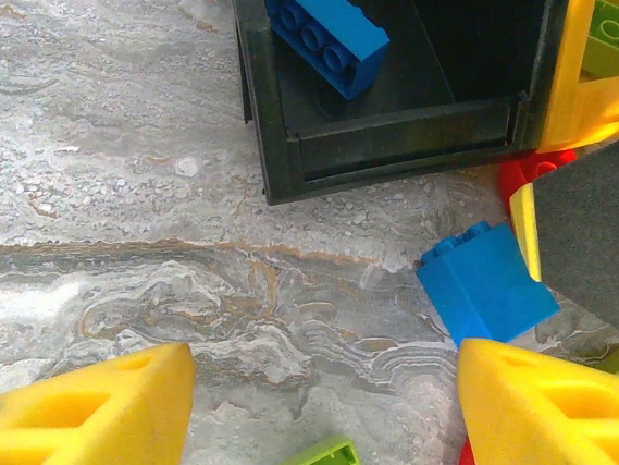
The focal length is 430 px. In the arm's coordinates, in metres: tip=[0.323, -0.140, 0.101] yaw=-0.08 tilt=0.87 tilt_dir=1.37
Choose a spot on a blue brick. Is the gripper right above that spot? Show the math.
Blue brick: at (481, 285)
Where the gripper would land: (294, 376)
Offset right in the picture ≈ 0.067 m
Offset up in the picture ≈ 0.030 m
Picture right, in the arm's axes = (cos(yaw), sin(yaw)) = (cos(-0.08), sin(-0.08)) = (0.997, -0.080)
Picture up, in the arm's axes = (-sin(yaw), cos(yaw)) = (0.080, 0.997)
Move = offset right * picture right + offset up * picture up = 0.067 * (0.997, -0.080) + 0.030 * (0.080, 0.997) = (0.069, 0.025) m
New position = tip + move = (0.323, -0.140) + (0.069, 0.025) = (0.392, -0.115) m
Distance to move = sqrt(0.069^2 + 0.025^2) = 0.073 m
Lined up (within 0.02 m)? 0.073 >= 0.02, so no
